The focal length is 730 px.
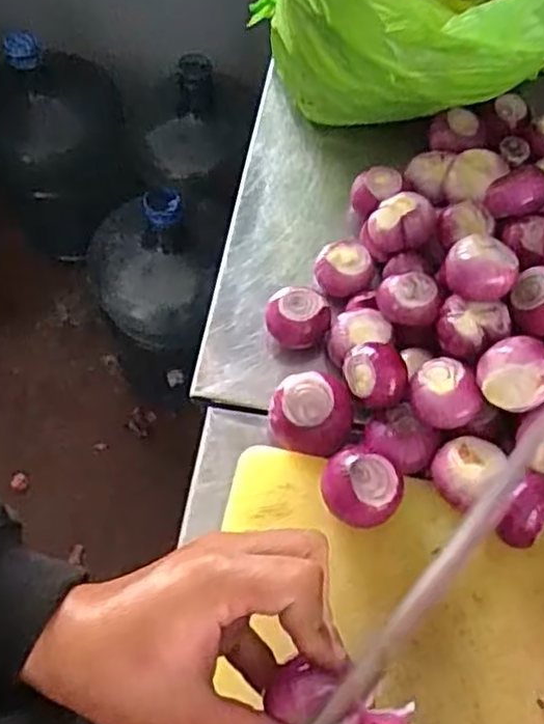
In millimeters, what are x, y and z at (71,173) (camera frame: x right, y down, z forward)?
(-344, -325, 1268)

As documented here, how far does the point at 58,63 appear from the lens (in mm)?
1179

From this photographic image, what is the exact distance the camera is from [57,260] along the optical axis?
1.369m

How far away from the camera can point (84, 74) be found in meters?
1.192

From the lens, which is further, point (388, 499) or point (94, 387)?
point (94, 387)

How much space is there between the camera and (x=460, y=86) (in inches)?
23.06

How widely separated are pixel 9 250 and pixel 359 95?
892 mm

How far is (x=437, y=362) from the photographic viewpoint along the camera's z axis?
516 millimetres

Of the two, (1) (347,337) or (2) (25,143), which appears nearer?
(1) (347,337)

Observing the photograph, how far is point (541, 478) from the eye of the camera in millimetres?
474

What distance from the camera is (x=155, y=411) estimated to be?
4.409 feet

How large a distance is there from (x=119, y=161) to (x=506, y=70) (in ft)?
2.747

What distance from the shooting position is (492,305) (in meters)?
0.520

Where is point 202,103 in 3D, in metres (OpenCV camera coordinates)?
(-0.114, -0.431, 1.211)

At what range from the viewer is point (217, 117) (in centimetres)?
121.4

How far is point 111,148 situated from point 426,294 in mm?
861

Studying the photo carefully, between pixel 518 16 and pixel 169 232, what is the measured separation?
26.14 inches

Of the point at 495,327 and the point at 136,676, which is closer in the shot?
the point at 136,676

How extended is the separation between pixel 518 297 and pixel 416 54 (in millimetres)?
199

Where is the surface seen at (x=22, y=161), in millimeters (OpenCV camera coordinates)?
(-419, -339, 1244)

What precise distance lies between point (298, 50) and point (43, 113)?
2.385 feet

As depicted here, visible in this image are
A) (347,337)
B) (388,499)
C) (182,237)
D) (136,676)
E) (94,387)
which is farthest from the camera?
(94,387)

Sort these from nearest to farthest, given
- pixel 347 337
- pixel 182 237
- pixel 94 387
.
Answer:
pixel 347 337
pixel 182 237
pixel 94 387
